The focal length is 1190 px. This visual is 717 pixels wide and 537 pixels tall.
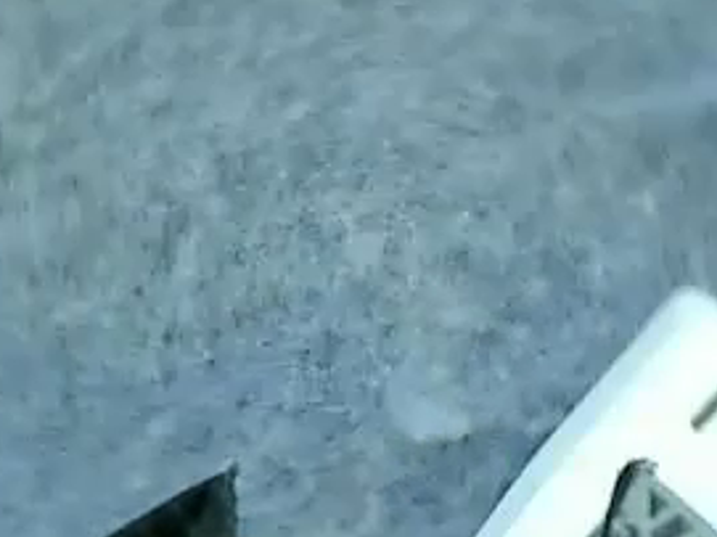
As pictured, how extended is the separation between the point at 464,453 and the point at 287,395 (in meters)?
0.027

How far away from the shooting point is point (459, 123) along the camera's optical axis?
16.7 cm

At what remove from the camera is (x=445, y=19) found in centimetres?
16.6

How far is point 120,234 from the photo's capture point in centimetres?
17.4

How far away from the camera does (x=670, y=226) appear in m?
0.164

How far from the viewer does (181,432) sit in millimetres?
175

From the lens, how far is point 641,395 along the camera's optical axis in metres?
0.152

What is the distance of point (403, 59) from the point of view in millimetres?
167

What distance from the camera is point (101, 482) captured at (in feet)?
0.583

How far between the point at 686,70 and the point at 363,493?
0.073 meters

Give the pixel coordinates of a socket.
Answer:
(683, 482)

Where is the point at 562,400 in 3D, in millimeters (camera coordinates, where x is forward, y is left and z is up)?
(168, -28, -19)

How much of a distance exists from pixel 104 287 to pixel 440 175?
5.2cm

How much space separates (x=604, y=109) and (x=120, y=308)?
0.243 ft

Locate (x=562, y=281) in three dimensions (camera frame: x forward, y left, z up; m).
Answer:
(0.167, -0.028, -0.002)
